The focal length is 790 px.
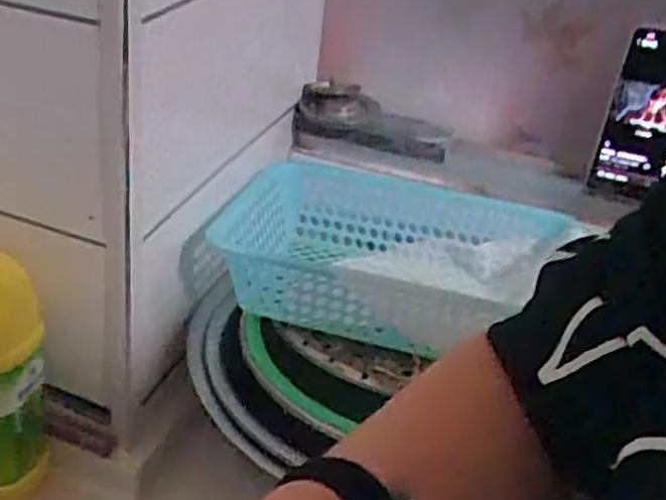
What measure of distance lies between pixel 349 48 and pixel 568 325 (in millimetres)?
589

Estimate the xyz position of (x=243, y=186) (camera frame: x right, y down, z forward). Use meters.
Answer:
(-0.079, -0.056, 0.691)

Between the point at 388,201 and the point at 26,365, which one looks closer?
the point at 26,365

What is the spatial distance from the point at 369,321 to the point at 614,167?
314 mm

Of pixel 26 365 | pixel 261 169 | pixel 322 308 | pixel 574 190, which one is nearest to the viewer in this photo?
pixel 26 365

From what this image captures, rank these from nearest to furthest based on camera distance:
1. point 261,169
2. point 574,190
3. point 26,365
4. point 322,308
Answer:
point 26,365
point 322,308
point 261,169
point 574,190

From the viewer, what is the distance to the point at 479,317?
58.3 centimetres

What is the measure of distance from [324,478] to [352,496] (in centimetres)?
1.4

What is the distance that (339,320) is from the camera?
0.609 m

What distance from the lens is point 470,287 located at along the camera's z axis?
28.76 inches

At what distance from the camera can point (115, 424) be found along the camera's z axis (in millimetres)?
624

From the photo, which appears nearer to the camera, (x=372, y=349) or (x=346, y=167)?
(x=372, y=349)

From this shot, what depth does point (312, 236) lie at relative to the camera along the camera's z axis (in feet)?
2.485

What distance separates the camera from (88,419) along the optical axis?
0.617 m

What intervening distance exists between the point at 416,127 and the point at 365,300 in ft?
0.893

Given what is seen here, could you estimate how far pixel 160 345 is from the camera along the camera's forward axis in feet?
2.119

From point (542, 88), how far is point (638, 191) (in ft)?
0.434

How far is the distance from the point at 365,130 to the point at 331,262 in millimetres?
153

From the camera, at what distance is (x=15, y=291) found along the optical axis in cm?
54.1

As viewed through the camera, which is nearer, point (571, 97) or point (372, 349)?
point (372, 349)

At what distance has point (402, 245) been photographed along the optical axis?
2.463 ft

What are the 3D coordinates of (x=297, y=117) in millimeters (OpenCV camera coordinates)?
(-36, -132, 789)

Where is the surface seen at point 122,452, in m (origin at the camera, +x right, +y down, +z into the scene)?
(-0.170, 0.164, 0.623)
